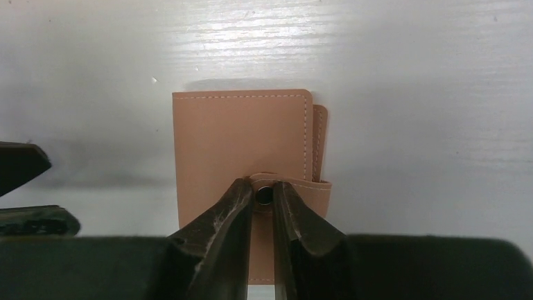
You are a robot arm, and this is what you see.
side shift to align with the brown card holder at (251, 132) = 0.6 cm to the left
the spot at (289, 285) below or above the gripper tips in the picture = below
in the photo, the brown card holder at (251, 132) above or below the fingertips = above
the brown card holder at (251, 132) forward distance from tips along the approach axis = 2.2 cm
